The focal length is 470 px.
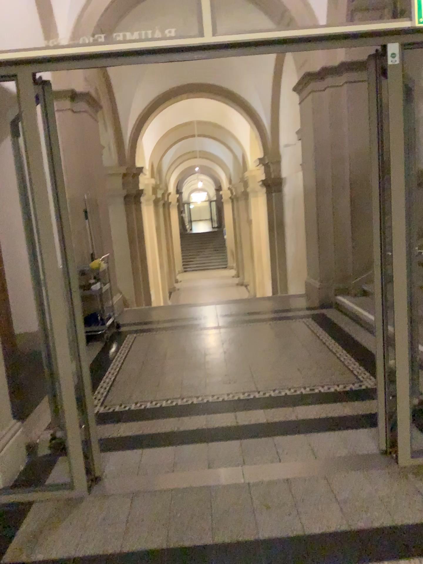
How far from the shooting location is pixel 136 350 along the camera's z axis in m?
4.92

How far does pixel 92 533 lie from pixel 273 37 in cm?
242

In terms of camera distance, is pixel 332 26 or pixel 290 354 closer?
pixel 332 26

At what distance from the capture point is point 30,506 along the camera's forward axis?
2.36 meters

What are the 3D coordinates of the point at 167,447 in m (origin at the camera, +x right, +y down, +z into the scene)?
(-0.28, 1.03, 2.87)

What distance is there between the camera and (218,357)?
14.8 feet

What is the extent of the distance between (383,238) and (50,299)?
5.67ft

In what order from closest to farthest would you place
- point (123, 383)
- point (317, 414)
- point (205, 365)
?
point (317, 414), point (123, 383), point (205, 365)

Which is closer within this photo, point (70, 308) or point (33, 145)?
point (33, 145)

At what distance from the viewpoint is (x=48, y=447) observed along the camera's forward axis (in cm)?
298

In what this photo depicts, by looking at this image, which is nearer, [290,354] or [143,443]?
[143,443]

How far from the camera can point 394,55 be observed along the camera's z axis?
7.15ft

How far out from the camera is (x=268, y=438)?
2883 millimetres

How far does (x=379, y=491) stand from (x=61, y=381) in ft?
5.48

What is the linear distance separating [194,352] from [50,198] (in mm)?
2779

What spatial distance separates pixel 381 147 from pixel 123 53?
1.31 metres

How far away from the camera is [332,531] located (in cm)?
204

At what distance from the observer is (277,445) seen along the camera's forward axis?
9.16 ft

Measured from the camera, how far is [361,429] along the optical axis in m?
2.89

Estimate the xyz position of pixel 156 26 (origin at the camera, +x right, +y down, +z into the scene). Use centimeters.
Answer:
(-27, -121, 221)

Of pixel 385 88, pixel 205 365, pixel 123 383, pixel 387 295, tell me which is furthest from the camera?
pixel 205 365

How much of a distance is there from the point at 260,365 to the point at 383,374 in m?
1.71

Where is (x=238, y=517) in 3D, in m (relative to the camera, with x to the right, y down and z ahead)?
(0.12, 1.11, 2.17)
